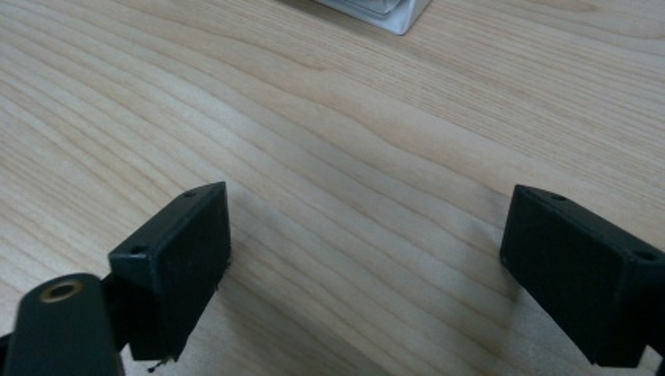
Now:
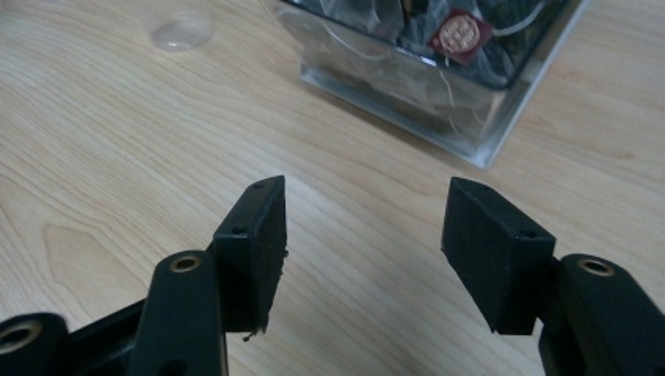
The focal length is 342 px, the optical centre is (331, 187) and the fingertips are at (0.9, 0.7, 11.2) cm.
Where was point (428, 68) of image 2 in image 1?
out of view
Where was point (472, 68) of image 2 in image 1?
out of view
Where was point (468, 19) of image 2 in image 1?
out of view
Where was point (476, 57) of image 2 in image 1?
out of view
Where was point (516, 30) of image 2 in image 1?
out of view
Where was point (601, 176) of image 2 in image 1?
[554, 34]
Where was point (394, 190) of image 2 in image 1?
[279, 67]
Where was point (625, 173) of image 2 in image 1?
[586, 28]
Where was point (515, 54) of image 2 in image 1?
out of view
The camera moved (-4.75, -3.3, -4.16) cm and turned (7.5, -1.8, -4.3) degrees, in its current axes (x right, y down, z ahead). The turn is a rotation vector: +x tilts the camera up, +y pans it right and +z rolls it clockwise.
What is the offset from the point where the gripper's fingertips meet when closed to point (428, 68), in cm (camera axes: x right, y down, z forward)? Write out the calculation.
Same point in image 1: out of view, so can't triangulate
Depth by eye ≈ 14.6 cm
Right of the camera = (x − centre x) × depth / focal length = (428 − 331) × 14.6 / 342 = 4.1 cm
Down from the camera = (y − centre y) × depth / focal length = (68 − 187) × 14.6 / 342 = -5.1 cm
Offset = (right, down, depth) − fingertips = (4.1, -5.1, 14.6) − (0.9, 0.7, 11.2) = (3.2, -5.8, 3.4) cm
Between the fingers? no
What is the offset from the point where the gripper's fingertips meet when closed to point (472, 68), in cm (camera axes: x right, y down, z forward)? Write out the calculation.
Same point in image 1: out of view, so can't triangulate
Depth by eye ≈ 13.7 cm
Right of the camera = (x − centre x) × depth / focal length = (472 − 331) × 13.7 / 342 = 5.6 cm
Down from the camera = (y − centre y) × depth / focal length = (68 − 187) × 13.7 / 342 = -4.8 cm
Offset = (right, down, depth) − fingertips = (5.6, -4.8, 13.7) − (0.9, 0.7, 11.2) = (4.7, -5.5, 2.5) cm
Between the fingers? no
